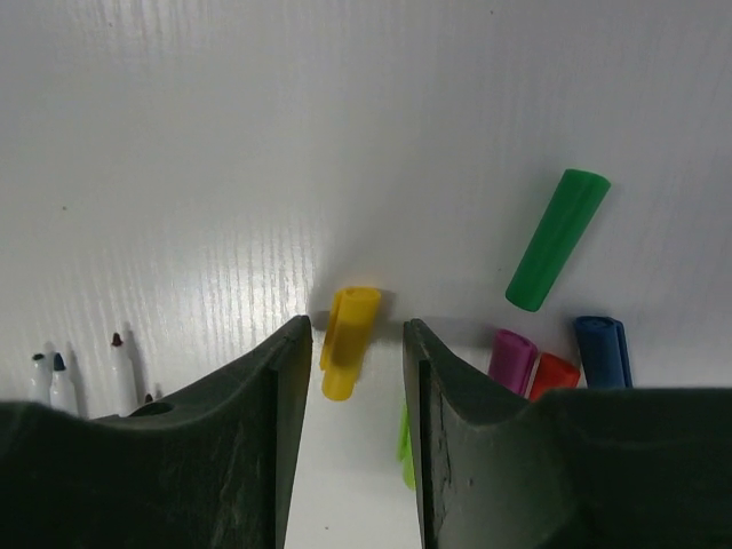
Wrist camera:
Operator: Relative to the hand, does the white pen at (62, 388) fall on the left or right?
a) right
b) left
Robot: b)
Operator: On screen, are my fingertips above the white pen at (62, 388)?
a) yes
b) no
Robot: a)
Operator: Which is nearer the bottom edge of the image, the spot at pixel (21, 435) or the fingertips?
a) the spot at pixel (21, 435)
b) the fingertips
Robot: a)
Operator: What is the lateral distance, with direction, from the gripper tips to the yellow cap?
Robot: Left by 0.3 cm
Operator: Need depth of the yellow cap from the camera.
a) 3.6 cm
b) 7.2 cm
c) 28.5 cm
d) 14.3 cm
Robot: d)
